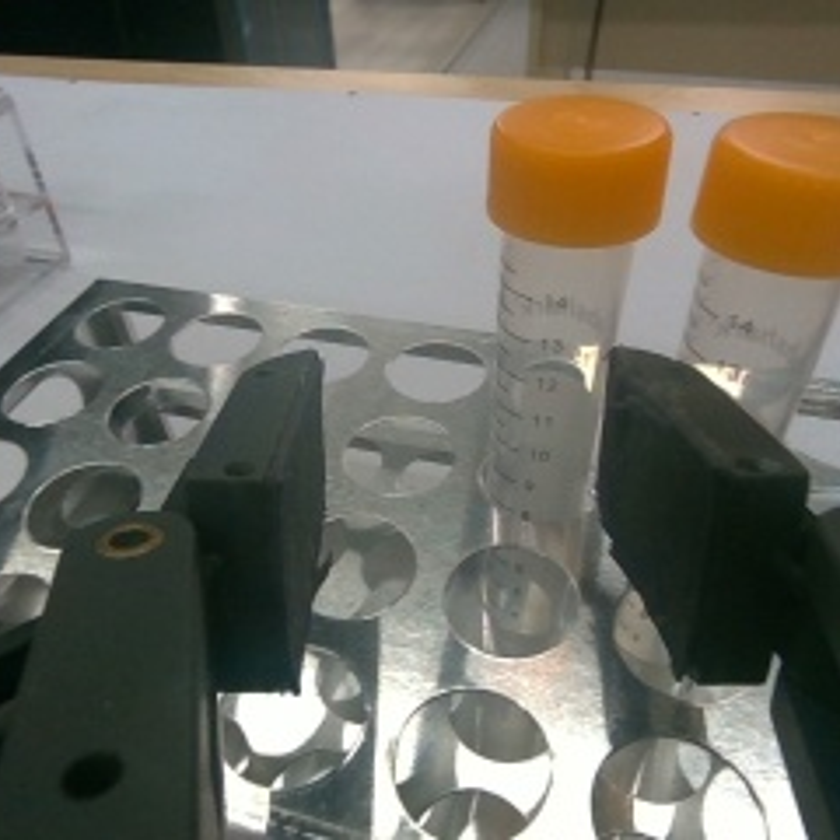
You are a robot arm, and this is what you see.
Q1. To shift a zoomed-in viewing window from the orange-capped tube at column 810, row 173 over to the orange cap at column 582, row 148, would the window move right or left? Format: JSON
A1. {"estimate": "left"}

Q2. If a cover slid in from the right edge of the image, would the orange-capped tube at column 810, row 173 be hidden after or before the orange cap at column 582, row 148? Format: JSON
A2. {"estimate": "before"}

